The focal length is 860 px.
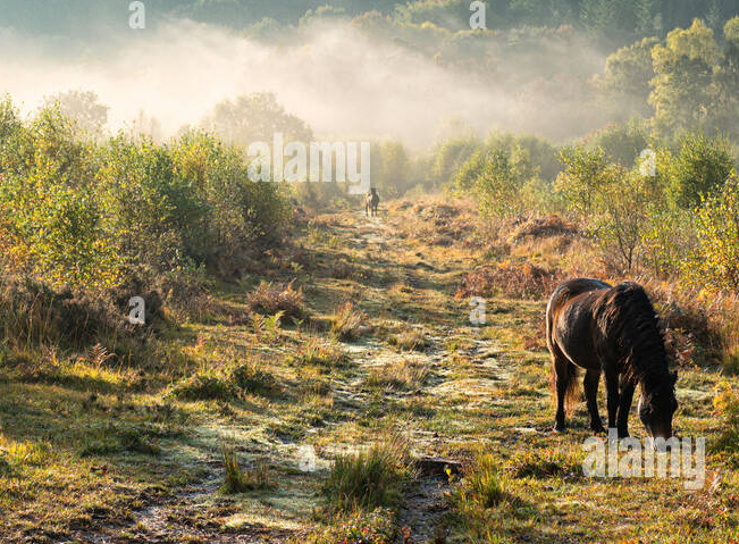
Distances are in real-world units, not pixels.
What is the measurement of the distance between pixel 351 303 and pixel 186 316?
19.7 feet

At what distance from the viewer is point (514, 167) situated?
62.3m

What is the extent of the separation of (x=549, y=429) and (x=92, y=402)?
25.2 feet

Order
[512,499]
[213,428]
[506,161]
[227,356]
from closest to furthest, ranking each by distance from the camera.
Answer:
[512,499] < [213,428] < [227,356] < [506,161]

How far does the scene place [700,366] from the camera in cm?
1772

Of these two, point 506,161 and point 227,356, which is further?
point 506,161

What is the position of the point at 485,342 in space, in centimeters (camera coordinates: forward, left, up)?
(2132, -279, -169)

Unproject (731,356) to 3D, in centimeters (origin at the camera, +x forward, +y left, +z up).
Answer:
(1733, -700, -160)

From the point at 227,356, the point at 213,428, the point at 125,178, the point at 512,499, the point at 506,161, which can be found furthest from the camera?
the point at 506,161

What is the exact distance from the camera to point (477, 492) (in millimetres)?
10988

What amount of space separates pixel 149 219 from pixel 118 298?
22.5 feet

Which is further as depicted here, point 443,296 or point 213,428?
point 443,296

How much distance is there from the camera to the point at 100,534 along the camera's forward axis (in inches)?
387

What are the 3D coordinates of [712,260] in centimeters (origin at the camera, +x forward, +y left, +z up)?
(2141, -826, 31)

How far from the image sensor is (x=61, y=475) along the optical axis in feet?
37.1

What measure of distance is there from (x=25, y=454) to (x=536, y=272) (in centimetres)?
1956

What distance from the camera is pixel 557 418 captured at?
14015 mm

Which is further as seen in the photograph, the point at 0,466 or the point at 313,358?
the point at 313,358

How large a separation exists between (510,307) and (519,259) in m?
7.54

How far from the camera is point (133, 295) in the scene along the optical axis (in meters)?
21.3

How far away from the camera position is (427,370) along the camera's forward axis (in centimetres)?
1880

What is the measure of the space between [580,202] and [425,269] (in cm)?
694

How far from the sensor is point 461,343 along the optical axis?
21.4 meters
